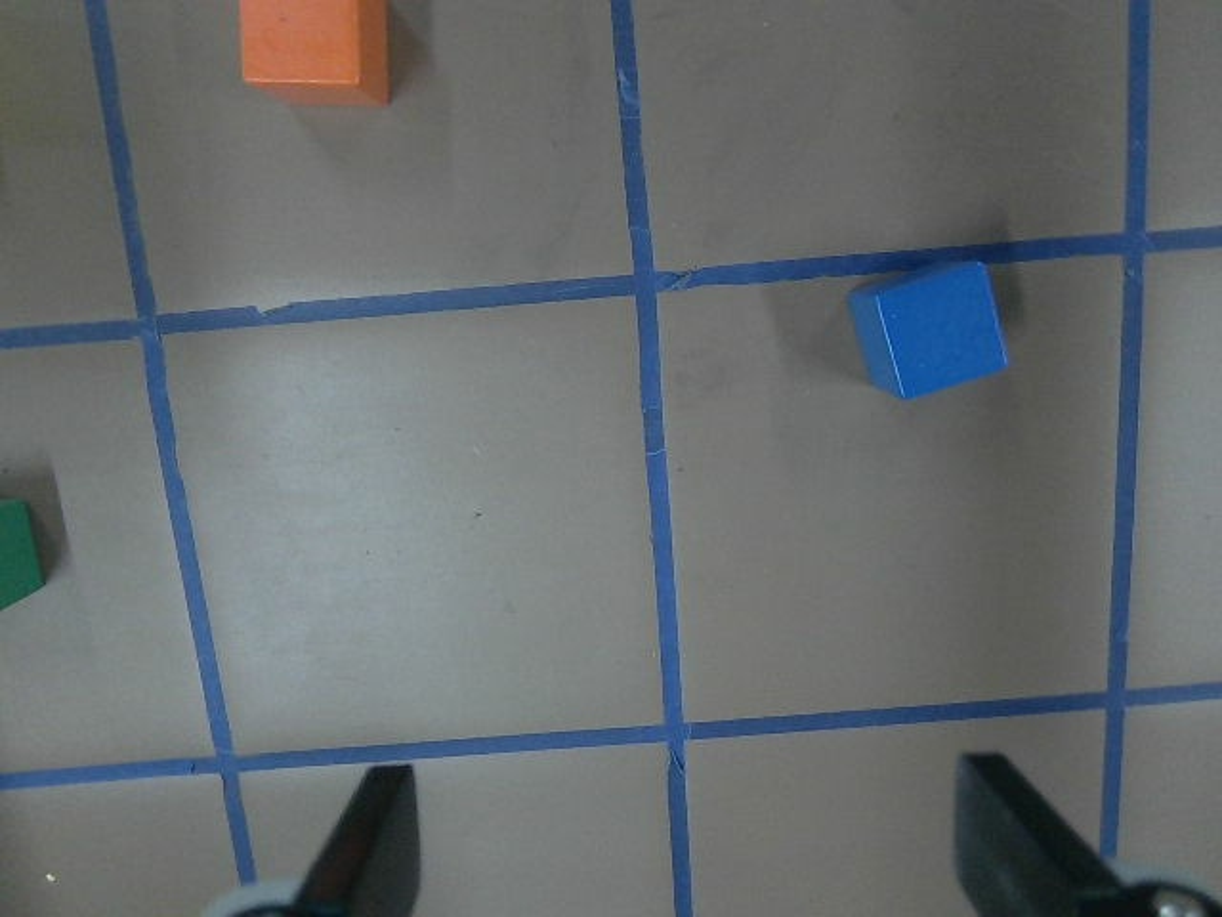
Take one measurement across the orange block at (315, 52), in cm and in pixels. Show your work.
Real span ≈ 6.1 cm
Edges: (243, 52), (386, 52)
Span in the image = 386 - 243 = 143 px
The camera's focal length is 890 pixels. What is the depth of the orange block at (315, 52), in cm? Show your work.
Depth = focal length · real span / span in the image = 890 · 6.1 / 143 = 38.0 cm
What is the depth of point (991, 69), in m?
0.408
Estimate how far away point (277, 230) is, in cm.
42.4
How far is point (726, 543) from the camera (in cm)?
45.6
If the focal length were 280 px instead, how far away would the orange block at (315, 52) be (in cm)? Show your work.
Depth = focal length · real span / span in the image = 280 · 6.1 / 143 = 11.9 cm
